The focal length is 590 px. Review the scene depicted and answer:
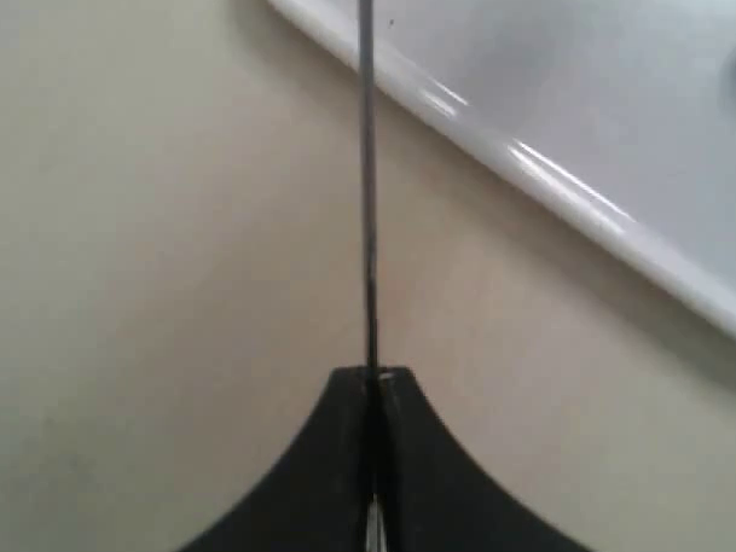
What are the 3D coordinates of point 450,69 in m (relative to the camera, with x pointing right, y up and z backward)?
(0.031, 0.078, -0.224)

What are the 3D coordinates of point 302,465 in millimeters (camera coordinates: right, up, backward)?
(-9, -26, -82)

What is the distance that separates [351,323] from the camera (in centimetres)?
21.0

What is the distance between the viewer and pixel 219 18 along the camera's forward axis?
0.224 metres

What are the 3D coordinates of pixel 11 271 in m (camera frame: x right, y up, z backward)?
(-0.124, 0.002, -0.208)

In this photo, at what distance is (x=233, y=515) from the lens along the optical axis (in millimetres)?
70

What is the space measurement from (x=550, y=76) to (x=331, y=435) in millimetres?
184

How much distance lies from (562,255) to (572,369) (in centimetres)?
4.0

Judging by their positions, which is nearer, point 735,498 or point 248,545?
point 248,545

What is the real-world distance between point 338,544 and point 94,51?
0.217 metres

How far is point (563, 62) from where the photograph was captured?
0.226 meters

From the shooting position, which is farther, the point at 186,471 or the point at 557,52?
the point at 557,52

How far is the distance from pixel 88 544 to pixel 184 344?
0.069 metres

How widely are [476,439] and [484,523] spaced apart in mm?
143

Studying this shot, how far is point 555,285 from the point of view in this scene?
0.215 metres

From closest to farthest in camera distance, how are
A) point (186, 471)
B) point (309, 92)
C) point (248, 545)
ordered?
point (248, 545) → point (186, 471) → point (309, 92)

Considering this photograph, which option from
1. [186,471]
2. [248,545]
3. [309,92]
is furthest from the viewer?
[309,92]

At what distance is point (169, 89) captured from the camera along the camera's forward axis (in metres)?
0.220

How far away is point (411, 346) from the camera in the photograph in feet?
0.688

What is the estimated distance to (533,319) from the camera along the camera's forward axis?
0.697 feet

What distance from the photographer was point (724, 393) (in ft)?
0.692

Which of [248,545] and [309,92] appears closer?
[248,545]

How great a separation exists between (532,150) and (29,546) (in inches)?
8.57
